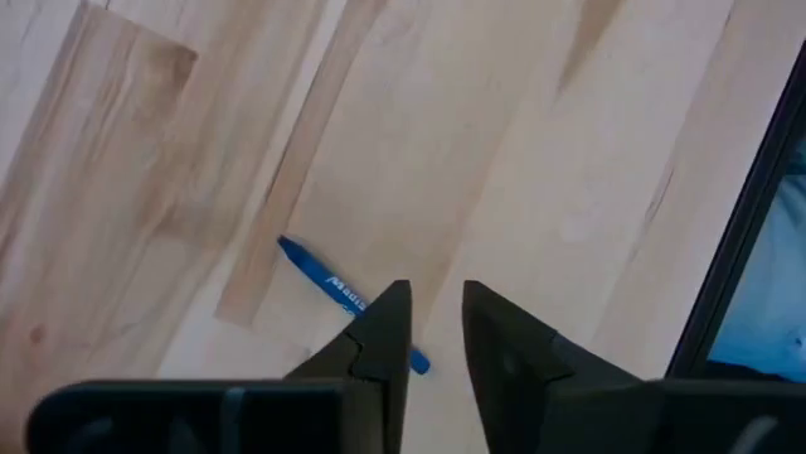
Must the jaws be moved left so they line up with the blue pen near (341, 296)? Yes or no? Yes.
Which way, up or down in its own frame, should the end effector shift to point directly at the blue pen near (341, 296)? You'd move down.
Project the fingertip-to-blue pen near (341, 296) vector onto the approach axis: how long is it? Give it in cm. 6.1 centimetres or so.
